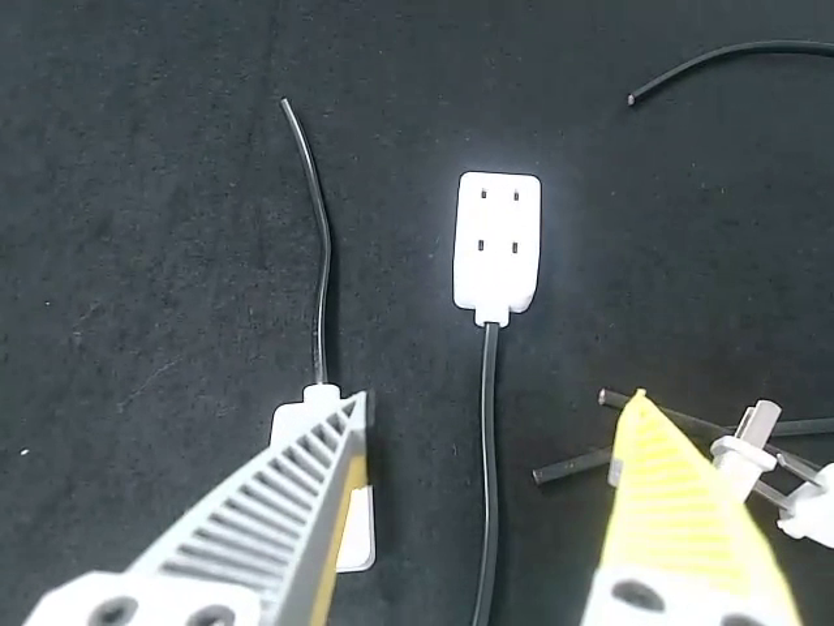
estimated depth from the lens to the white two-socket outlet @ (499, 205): 20.8 centimeters
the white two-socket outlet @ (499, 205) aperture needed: 2.9 centimeters
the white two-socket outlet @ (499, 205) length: 5.3 centimeters
